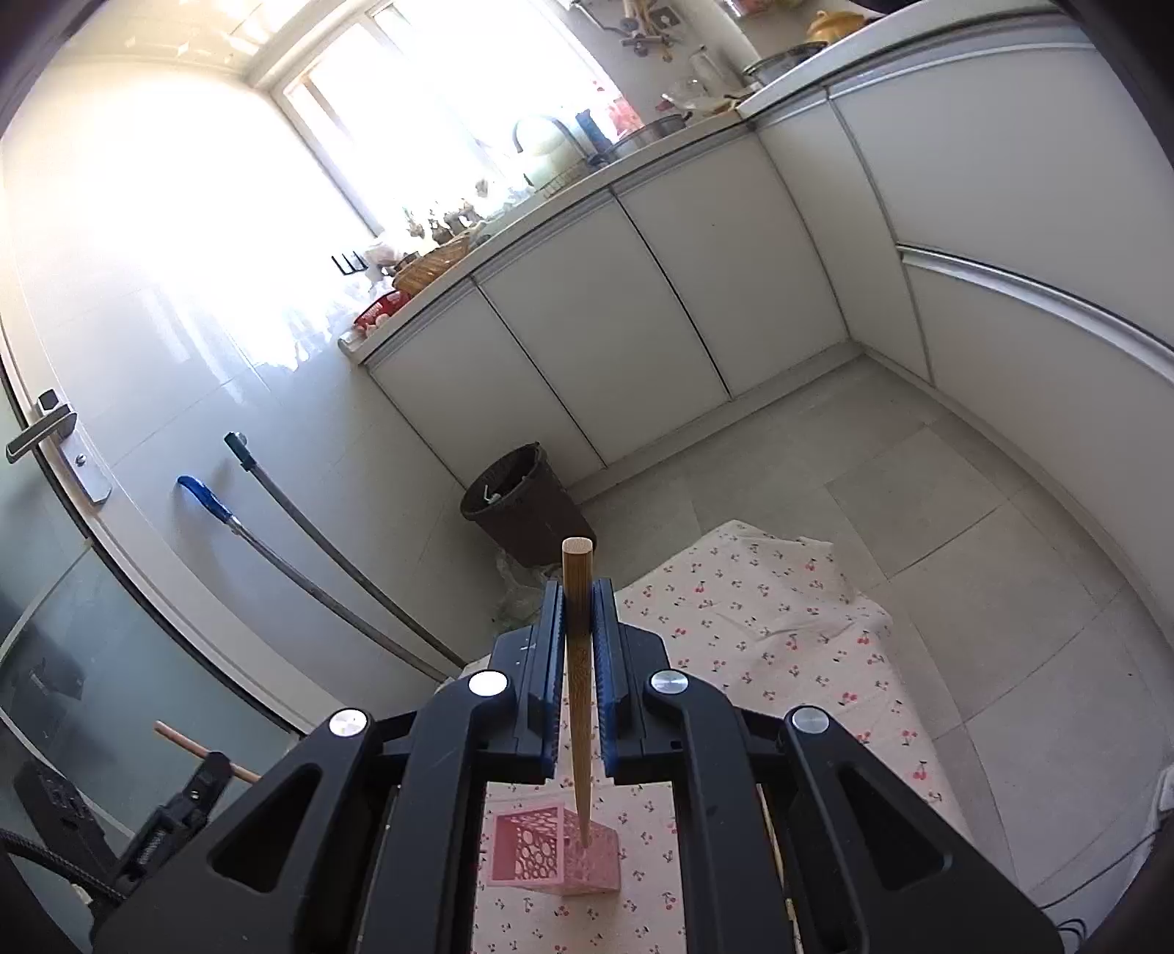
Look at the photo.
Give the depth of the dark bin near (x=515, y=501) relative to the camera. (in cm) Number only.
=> 102.0
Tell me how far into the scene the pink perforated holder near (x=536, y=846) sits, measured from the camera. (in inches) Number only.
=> 12.7
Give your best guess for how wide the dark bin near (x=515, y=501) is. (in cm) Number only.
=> 21.6
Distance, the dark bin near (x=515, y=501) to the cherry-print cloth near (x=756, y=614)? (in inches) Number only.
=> 26.3
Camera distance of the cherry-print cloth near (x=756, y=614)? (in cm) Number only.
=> 45.2
